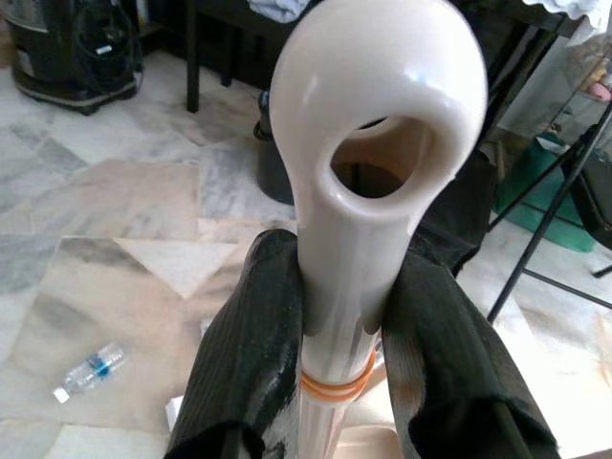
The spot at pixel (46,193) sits 96 cm from the camera.
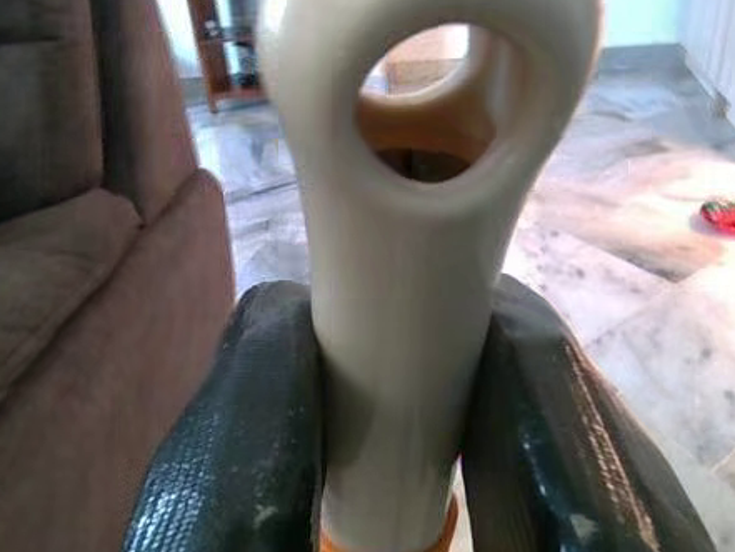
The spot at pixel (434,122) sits 7 cm from the camera.
